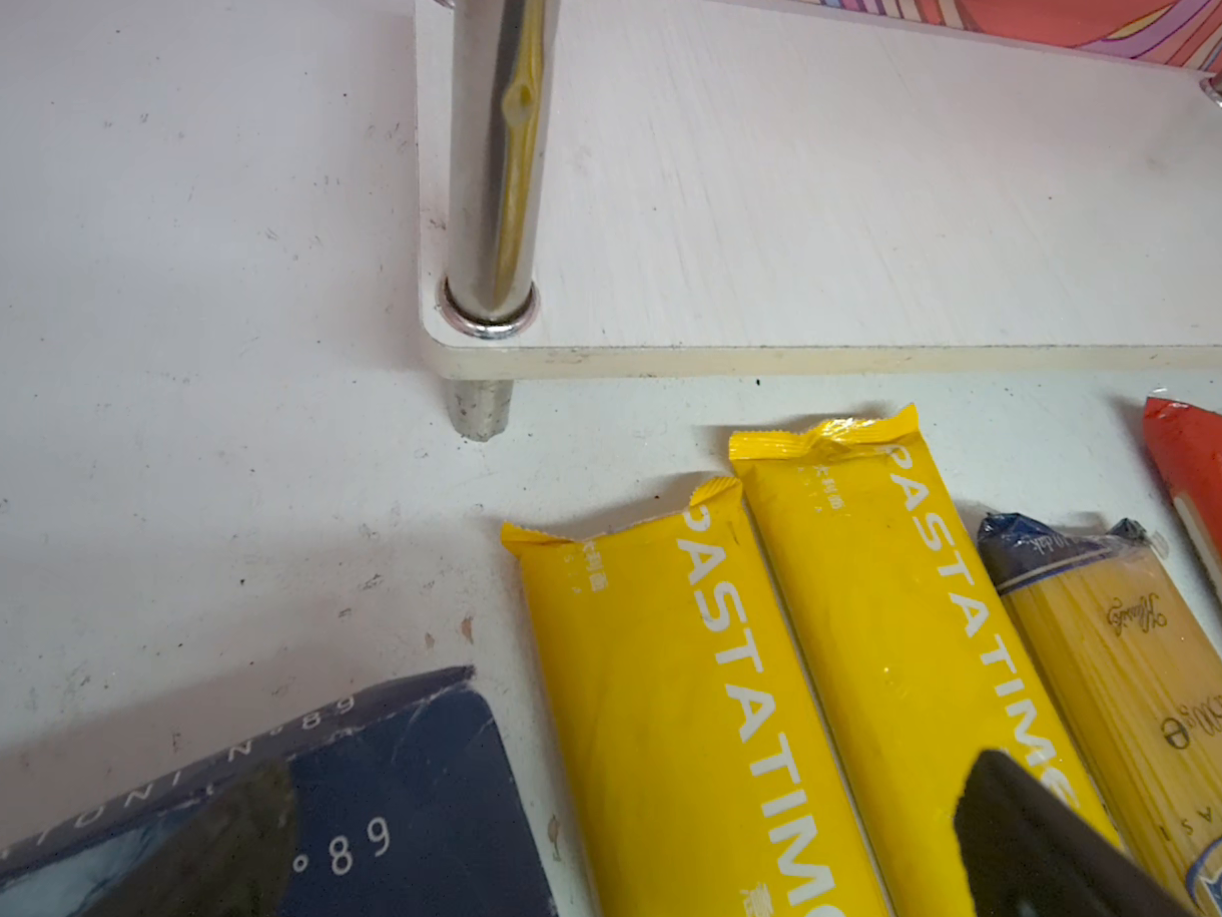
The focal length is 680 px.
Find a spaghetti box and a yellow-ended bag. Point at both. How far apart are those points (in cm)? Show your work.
Spaghetti box: at (346, 842), depth ≈ 13.7 cm
Yellow-ended bag: at (746, 913), depth ≈ 17.8 cm
Gap across the image ≈ 9.8 cm
Depth gap = 17.8 - 13.7 = 4.1 cm
Total distance = sqrt(gap across the image^2 + depth gap^2) = sqrt(9.8^2 + 4.1^2) = 10.6 cm
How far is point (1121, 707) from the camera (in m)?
0.238
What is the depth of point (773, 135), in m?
0.291
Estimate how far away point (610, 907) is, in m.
0.183
